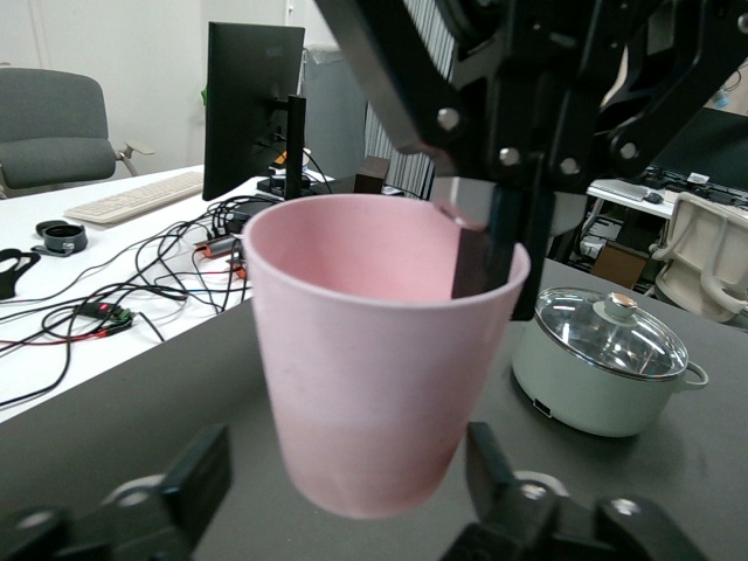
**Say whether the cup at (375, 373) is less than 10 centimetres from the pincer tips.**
yep

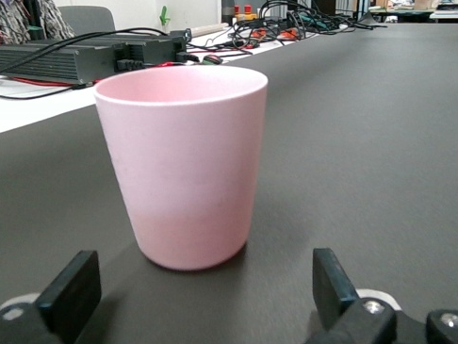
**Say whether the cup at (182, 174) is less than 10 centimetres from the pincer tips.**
yep

